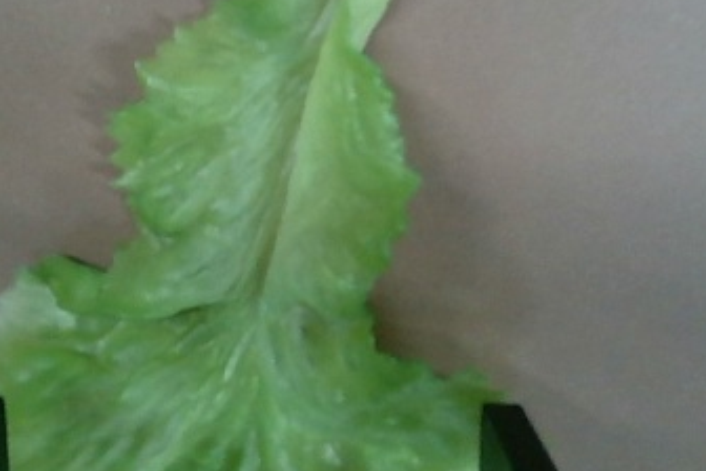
Along the approach vector, what's the offset from the TCP to the lettuce at [225, 459]? Tell me briefly. -> 0.006m more.
Please report the up or down distance, in the wrist camera image, between the gripper's pointing line and the lettuce at [225, 459]. Tell me briefly. -> 0.012m down in the wrist view.
Sideways distance, fingertips to the lettuce at [225, 459]? Tell me briefly. -> 0.006m left or so.
